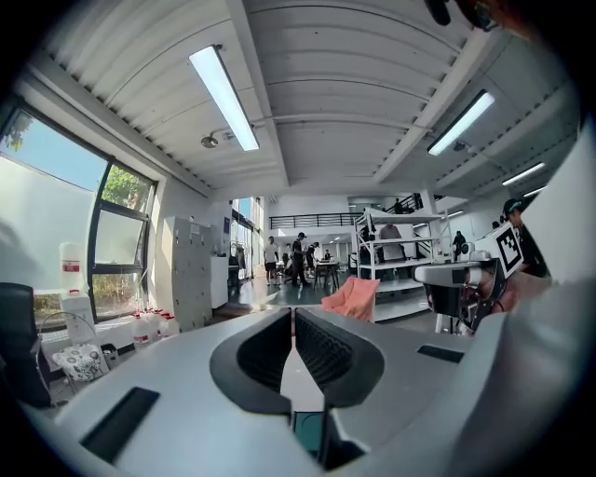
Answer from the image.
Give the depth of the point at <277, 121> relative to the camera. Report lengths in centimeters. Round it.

143 cm from the camera.

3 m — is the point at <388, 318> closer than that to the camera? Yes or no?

Yes.

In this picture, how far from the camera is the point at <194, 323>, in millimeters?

The depth is 1743 mm.

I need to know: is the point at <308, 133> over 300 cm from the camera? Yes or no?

No.

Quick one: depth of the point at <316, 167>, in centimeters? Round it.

It's 245 cm away.

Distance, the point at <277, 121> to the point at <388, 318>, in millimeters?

Approximately 3200 mm.

